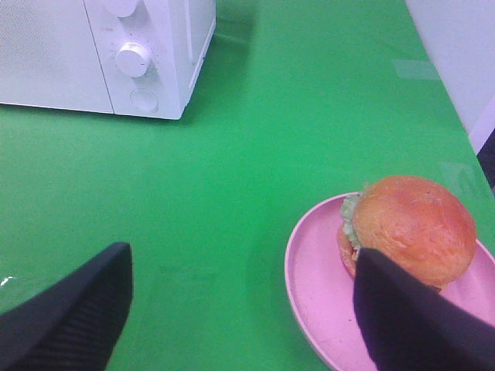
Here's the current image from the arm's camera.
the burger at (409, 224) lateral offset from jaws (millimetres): 130 right
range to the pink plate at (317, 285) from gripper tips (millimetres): 269
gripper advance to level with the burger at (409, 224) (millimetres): 166
